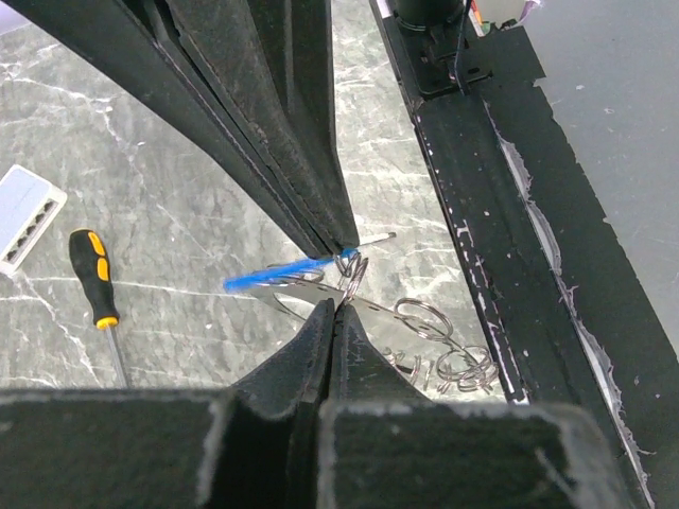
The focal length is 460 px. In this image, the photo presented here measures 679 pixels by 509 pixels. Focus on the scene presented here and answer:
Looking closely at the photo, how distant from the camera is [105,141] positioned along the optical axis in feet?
1.688

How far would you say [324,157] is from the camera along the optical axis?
0.119 meters

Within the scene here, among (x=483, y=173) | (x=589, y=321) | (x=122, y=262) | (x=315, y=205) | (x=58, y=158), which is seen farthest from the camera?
(x=58, y=158)

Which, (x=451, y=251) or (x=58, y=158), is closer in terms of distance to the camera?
(x=451, y=251)

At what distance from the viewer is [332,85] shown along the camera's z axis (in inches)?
5.14

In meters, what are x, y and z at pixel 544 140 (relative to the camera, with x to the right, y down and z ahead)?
(0.177, -0.098, 0.387)

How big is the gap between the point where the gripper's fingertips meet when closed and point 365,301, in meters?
0.222

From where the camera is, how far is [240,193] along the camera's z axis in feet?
1.470

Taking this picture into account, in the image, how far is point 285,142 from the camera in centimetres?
10.1

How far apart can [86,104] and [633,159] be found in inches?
22.60

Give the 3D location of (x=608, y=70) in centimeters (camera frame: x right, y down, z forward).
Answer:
(24.0, -16.4, 39.6)

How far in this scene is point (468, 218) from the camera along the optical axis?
0.383 m

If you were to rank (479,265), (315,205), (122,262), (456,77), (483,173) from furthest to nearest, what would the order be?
(122,262)
(456,77)
(483,173)
(479,265)
(315,205)

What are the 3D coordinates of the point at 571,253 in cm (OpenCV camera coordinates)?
(18.1, 0.0, 34.9)

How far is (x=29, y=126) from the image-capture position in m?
0.553

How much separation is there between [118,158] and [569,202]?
45.1 cm

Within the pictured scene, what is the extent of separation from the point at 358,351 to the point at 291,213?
0.122ft

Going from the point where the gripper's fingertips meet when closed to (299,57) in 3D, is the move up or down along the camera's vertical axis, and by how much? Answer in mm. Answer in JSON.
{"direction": "up", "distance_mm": 73}

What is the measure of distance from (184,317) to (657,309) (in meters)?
0.383

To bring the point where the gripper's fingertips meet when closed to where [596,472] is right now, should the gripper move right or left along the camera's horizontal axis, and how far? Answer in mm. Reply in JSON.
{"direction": "right", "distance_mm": 18}

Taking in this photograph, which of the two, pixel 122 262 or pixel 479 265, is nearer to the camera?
pixel 479 265

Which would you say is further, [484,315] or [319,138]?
[484,315]

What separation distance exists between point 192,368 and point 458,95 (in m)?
0.343

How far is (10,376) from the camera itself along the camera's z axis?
43.8cm

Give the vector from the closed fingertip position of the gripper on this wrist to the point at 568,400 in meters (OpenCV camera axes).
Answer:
(0.163, 0.086, 0.169)

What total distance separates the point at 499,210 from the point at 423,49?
7.20 inches

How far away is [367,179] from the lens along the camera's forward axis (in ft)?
1.377
